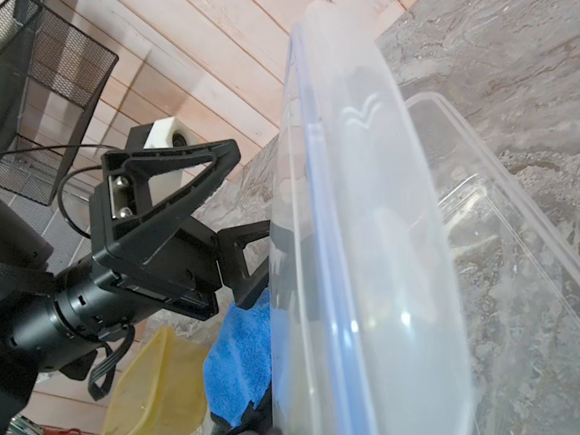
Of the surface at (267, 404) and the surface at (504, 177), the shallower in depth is the surface at (504, 177).
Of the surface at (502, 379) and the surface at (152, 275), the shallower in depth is the surface at (502, 379).
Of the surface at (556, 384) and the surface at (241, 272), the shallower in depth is the surface at (556, 384).
